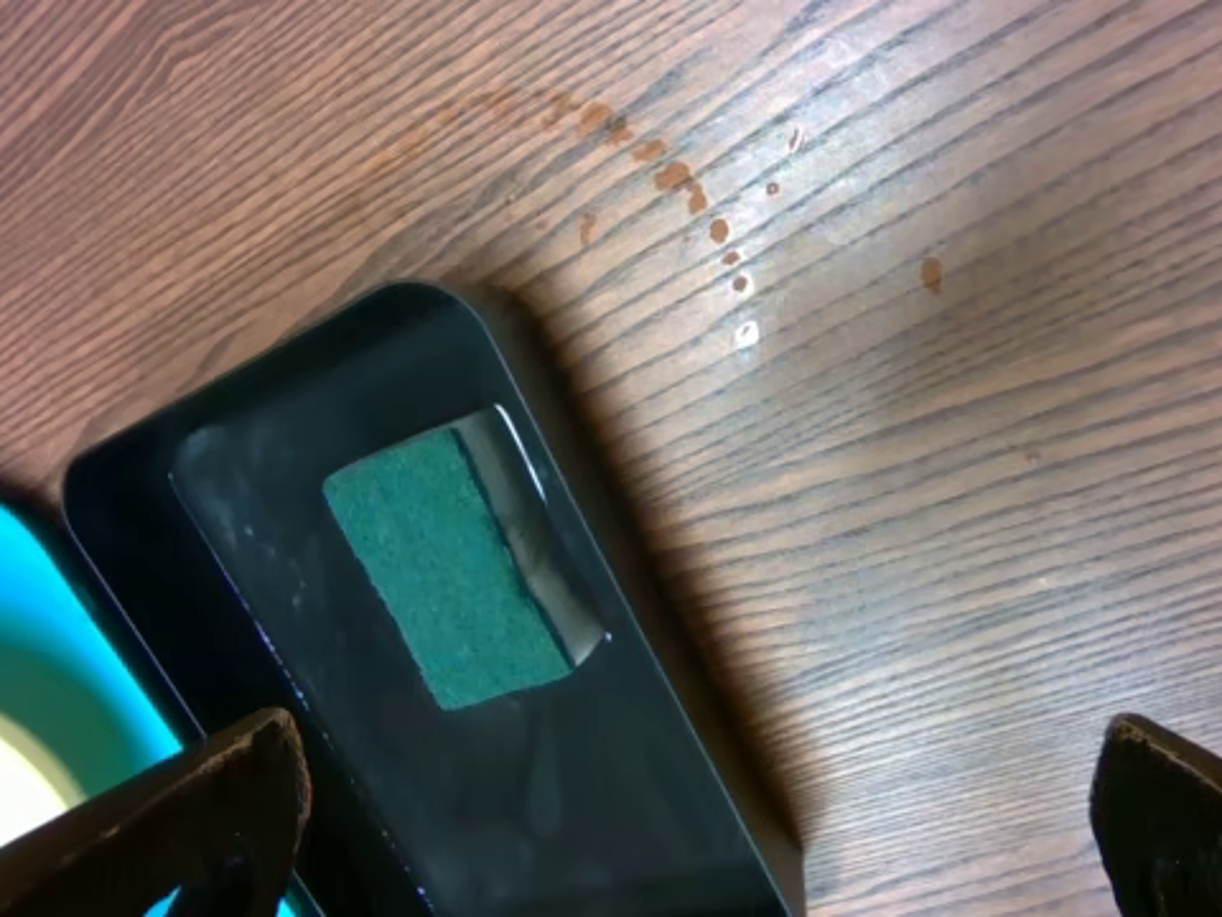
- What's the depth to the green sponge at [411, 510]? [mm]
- 264 millimetres.
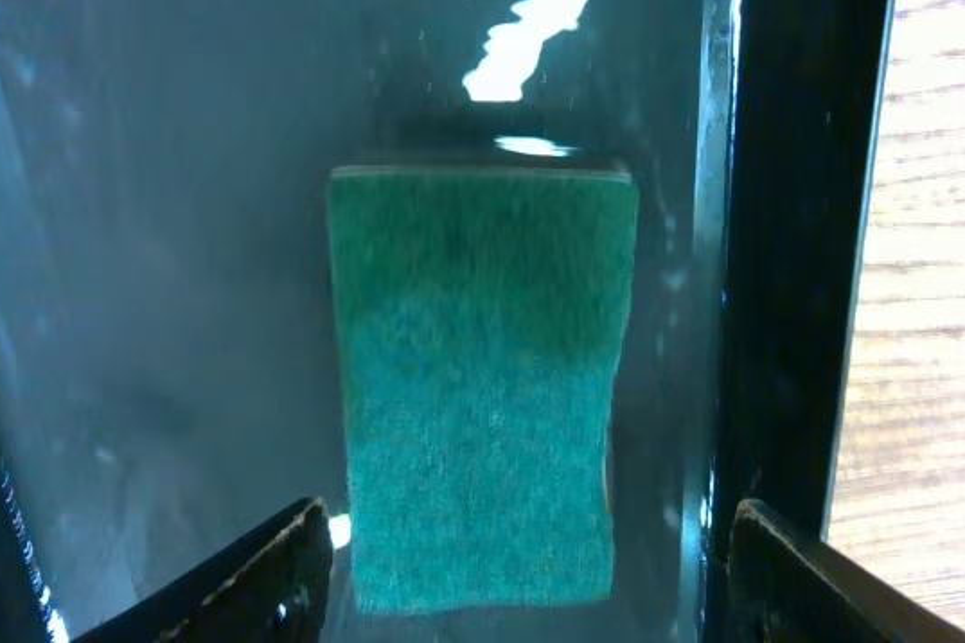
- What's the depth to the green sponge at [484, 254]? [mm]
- 105 millimetres.
